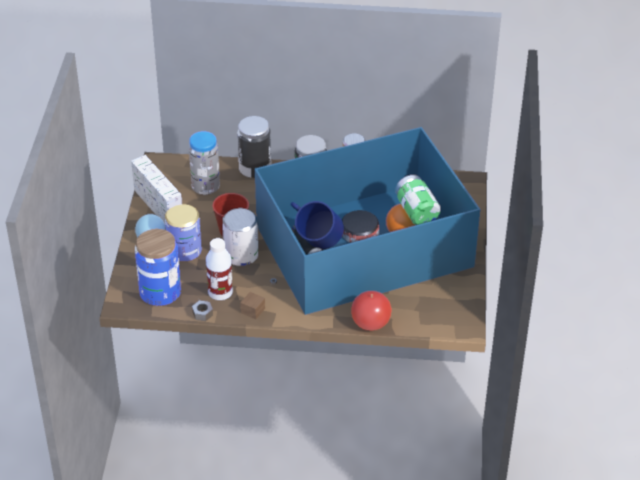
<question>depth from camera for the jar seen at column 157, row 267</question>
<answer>The jar seen at column 157, row 267 sits about 3.10 metres away.</answer>
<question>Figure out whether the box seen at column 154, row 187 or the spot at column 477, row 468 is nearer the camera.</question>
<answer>The box seen at column 154, row 187, I think.</answer>
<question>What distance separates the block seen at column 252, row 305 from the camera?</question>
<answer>Roughly 3.14 metres.</answer>
